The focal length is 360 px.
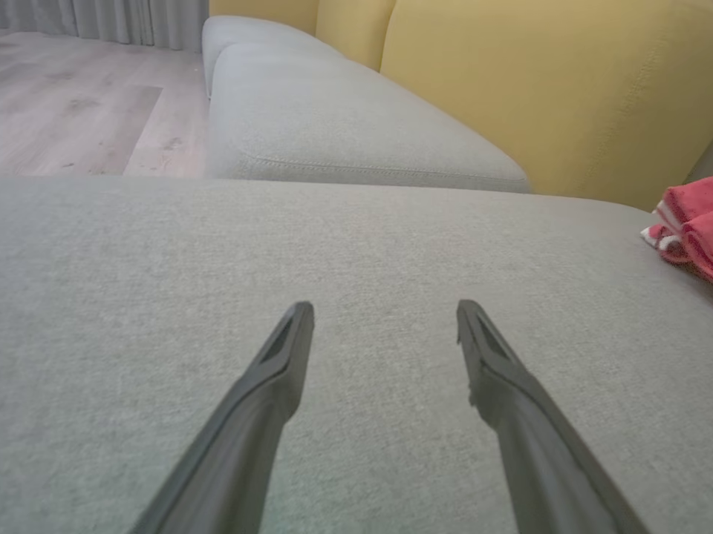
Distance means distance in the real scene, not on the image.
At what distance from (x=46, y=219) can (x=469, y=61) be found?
986 mm

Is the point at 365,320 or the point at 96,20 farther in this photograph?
the point at 96,20

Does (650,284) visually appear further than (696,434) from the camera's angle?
Yes

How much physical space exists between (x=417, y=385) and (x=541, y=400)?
3.86 inches

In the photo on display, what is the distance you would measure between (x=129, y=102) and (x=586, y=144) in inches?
72.20

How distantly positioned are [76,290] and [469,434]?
0.194m

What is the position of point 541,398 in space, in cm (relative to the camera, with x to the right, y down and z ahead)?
(3.7, 2.6, 6.8)

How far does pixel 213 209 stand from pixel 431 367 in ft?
0.635

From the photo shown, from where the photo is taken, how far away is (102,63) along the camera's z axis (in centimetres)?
221.1

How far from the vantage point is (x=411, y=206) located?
0.333 meters

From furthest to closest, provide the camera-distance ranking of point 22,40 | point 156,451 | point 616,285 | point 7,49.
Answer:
point 22,40 > point 7,49 > point 616,285 > point 156,451

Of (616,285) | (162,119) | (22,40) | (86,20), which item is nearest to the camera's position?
(616,285)

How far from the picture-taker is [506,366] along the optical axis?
7.8cm

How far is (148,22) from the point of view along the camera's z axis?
287.7 centimetres

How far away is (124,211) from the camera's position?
0.251 metres

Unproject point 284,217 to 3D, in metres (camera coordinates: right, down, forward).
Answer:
(-0.053, -0.036, 0.273)

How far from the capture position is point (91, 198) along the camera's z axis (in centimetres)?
26.7

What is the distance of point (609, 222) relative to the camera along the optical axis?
0.403 metres

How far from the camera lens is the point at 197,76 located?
7.616 feet

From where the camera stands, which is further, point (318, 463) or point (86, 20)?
point (86, 20)

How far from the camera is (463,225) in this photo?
12.06 inches

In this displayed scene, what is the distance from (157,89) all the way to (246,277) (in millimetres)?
2153

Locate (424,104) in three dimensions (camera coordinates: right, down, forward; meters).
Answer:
(0.165, -0.393, 0.879)
